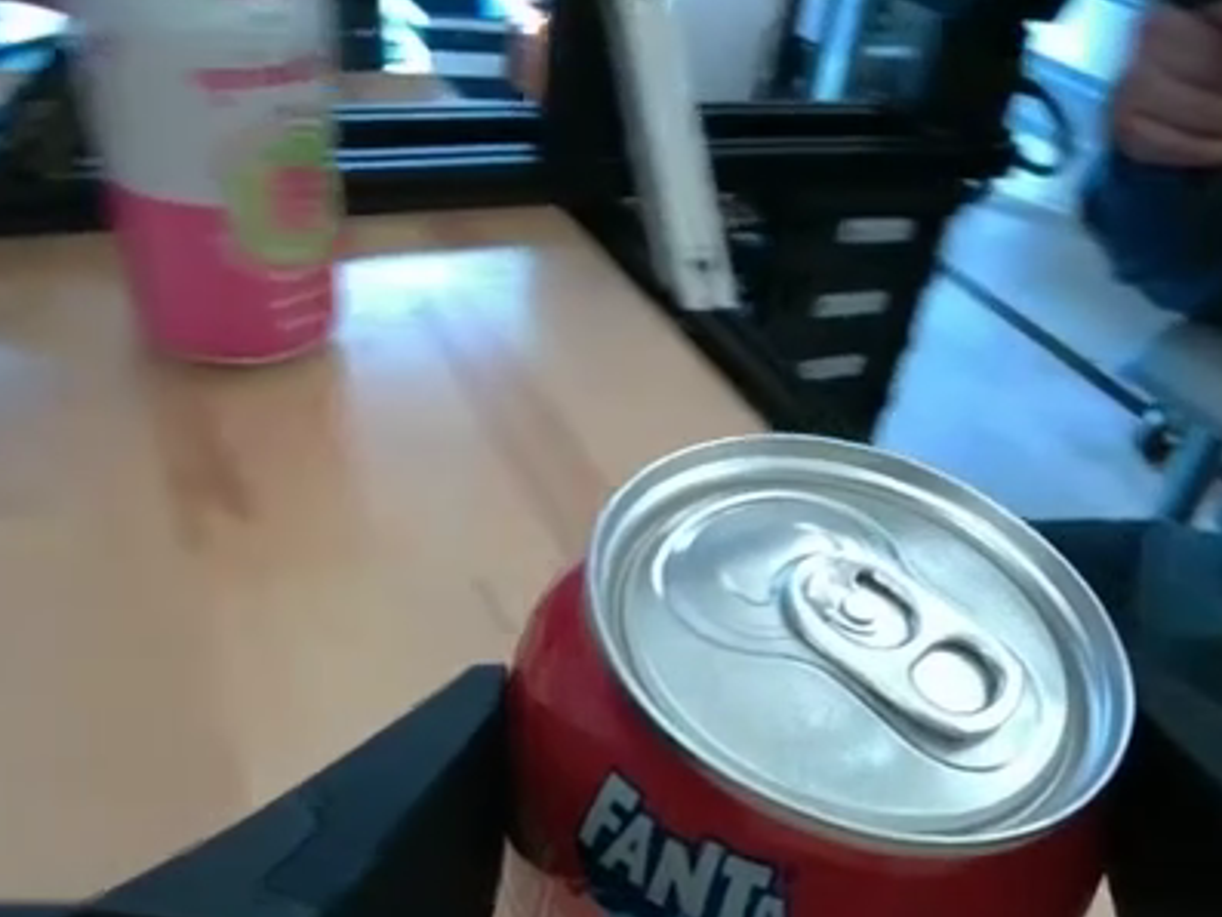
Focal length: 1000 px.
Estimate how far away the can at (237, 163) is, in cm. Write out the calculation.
True size ≈ 6.2 cm
Opposite edges: (105, 168), (333, 161)
Apparent size = √((333 − 105)² + (168 − 161)²) = 228 px
Distance = focal length × true size ÷ apparent size = 1000 × 6.2 ÷ 228 = 27.2 cm
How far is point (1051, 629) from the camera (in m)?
0.094
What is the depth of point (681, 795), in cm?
7.8
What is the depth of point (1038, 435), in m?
1.550
